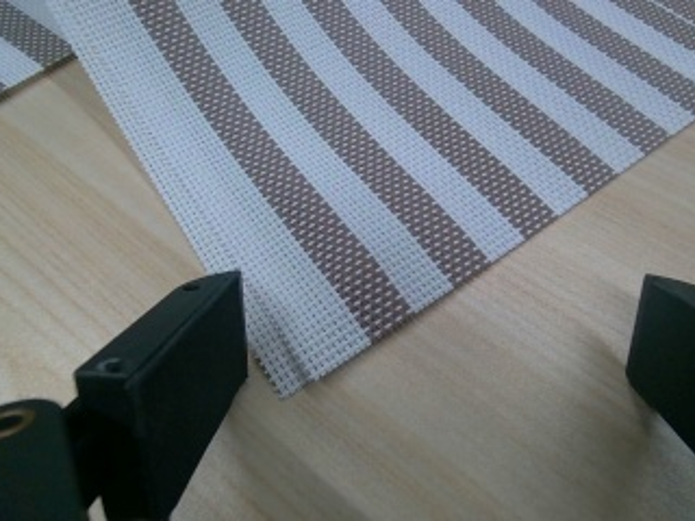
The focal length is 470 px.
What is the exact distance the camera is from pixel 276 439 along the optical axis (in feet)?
0.321

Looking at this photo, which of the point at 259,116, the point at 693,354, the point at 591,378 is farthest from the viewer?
the point at 259,116

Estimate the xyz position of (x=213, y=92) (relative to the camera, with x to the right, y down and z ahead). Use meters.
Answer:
(-0.040, -0.051, 0.146)

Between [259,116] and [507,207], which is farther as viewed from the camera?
[259,116]

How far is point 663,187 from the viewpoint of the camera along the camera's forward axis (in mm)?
119

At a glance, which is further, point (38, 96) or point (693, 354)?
point (38, 96)

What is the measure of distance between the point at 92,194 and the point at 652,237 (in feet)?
0.480

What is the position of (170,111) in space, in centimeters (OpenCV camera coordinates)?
(-5.2, -4.4, 14.3)

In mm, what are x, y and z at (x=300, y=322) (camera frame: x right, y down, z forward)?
(-10, 14, 109)

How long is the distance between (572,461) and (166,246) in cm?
10.5

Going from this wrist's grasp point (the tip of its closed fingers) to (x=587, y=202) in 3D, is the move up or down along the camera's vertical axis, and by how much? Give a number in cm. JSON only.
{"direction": "up", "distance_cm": 2.2}

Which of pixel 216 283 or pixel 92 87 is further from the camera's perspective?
pixel 92 87

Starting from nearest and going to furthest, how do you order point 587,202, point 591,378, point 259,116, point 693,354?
point 693,354, point 591,378, point 587,202, point 259,116

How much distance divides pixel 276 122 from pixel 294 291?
55 mm

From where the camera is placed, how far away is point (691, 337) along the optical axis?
0.069 meters

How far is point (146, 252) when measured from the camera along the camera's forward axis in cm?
12.1

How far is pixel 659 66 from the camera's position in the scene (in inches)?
5.52

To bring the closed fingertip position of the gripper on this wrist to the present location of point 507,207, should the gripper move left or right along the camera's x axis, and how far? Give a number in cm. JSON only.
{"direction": "right", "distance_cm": 2.2}

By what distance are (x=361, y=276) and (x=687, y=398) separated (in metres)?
0.069

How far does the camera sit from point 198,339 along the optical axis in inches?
2.68

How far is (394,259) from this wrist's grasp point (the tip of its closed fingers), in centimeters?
1.1

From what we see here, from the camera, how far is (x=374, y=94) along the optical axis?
0.465 ft

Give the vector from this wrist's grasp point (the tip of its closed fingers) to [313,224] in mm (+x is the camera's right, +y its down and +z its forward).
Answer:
(-27, -16, 10)

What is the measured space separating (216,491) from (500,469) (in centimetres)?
5.6

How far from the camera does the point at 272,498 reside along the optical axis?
0.304 feet

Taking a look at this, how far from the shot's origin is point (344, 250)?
0.117 meters

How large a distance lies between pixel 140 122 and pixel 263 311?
0.073 meters
